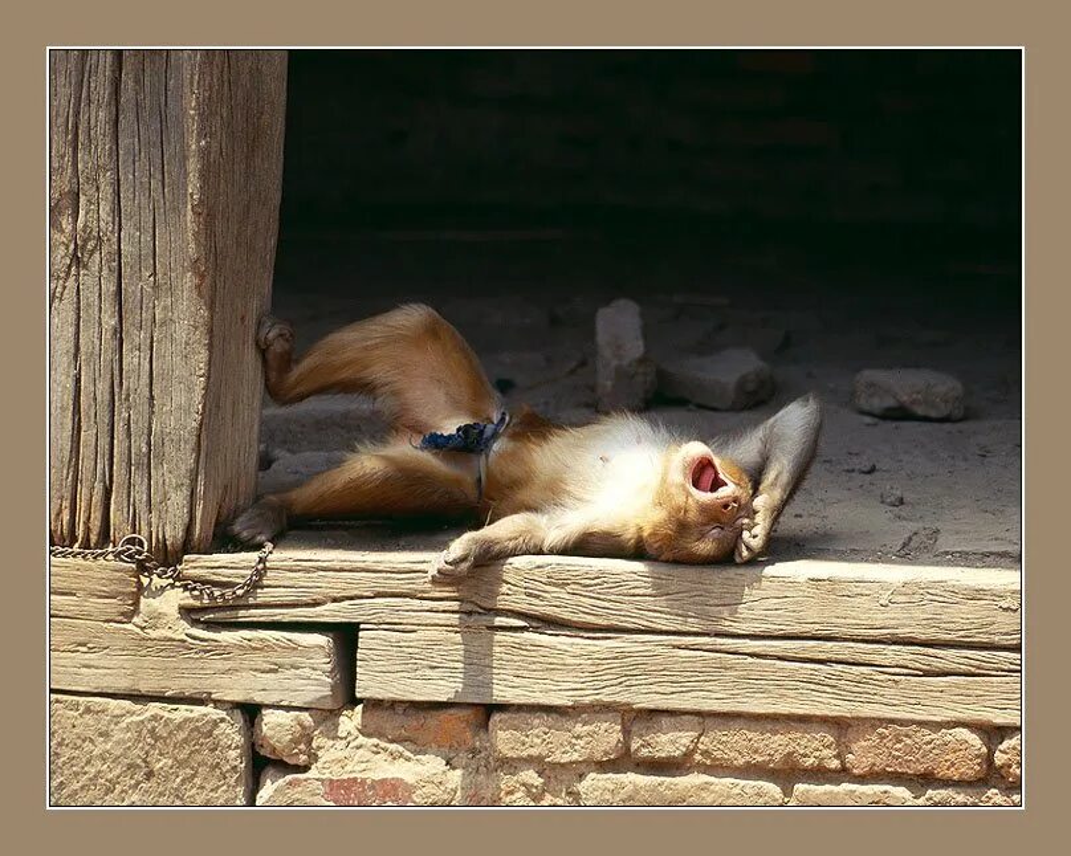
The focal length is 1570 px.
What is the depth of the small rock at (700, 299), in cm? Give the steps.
Edge pixels: (671, 298), (731, 301)
Actual size ≈ 35.4 cm
Apparent size = √((731 − 671)² + (301 − 298)²) = 60 px
Distance from the camera = focal length × actual size / apparent size = 1570 × 35.4 / 60 = 926.3 cm
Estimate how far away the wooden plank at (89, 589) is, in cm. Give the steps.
Edge pixels: (50, 588), (139, 593)
Actual size ≈ 30.9 cm
Apparent size = √((139 − 50)² + (593 − 588)²) = 89 px
Distance from the camera = focal length × actual size / apparent size = 1570 × 30.9 / 89 = 545.1 cm
